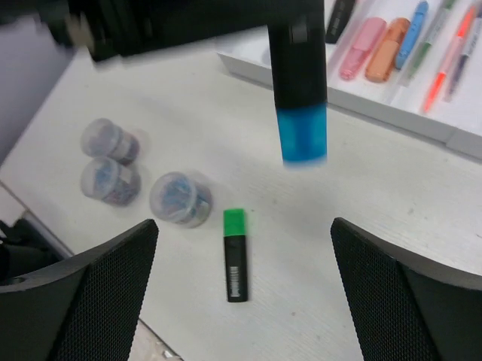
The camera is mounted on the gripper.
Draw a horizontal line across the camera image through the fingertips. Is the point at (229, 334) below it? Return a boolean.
true
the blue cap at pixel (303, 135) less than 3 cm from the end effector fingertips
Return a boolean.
false
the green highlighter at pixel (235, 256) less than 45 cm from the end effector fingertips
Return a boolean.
true
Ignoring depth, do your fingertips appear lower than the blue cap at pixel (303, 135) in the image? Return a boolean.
true
